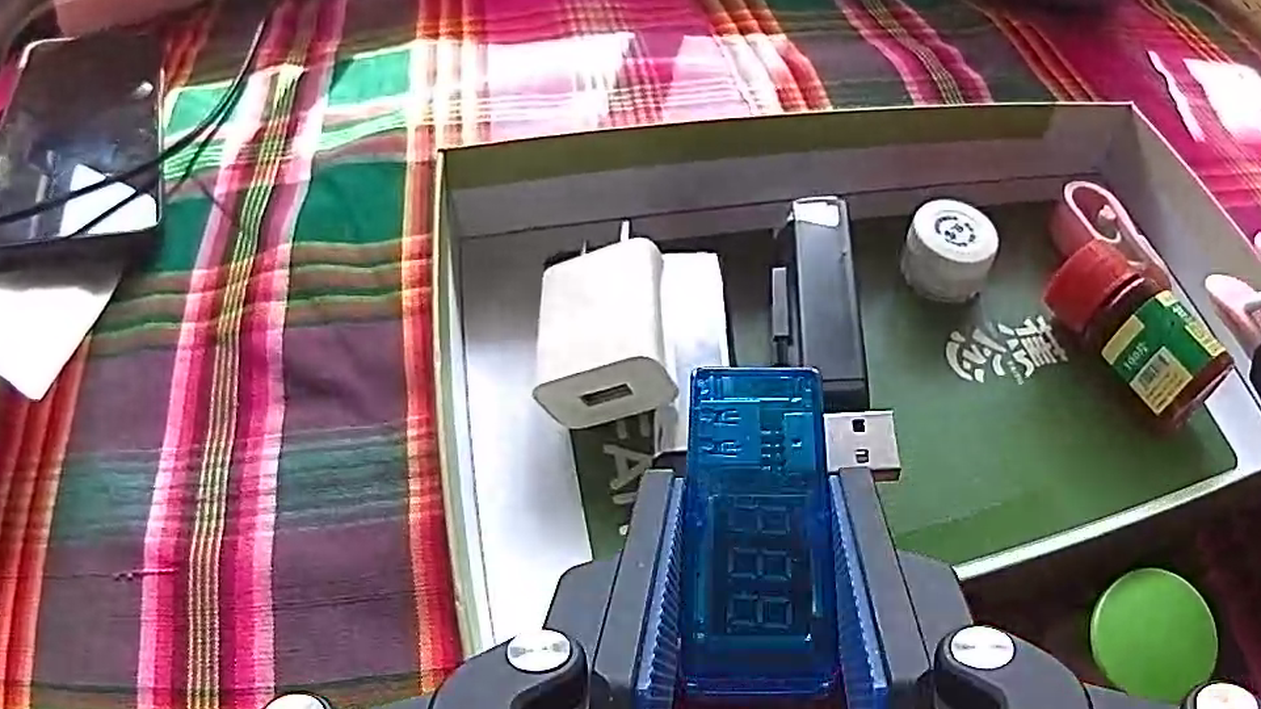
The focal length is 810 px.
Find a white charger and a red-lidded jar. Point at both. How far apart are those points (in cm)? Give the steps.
White charger: at (600, 302), depth: about 19.6 cm
Red-lidded jar: at (1139, 326), depth: about 20.6 cm
Difference in the image plane: about 14.5 cm
Depth difference = 20.6 - 19.6 = 1.0 cm
Straight-line distance = sqrt(difference in the image plane^2 + depth difference^2) = sqrt(14.5^2 + 1.0^2) = 14.5 cm
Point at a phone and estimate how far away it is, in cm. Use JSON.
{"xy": [82, 118], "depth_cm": 23.4}
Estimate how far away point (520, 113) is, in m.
0.28
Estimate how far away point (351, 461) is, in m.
0.18
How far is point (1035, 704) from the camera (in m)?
0.07
